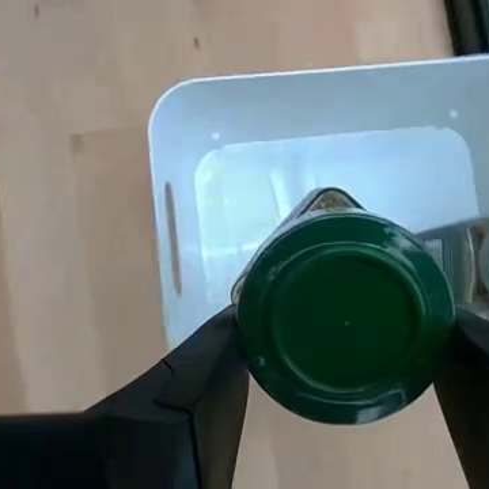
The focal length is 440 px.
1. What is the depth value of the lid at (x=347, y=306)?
8.9 centimeters
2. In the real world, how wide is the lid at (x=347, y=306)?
4.3 centimeters
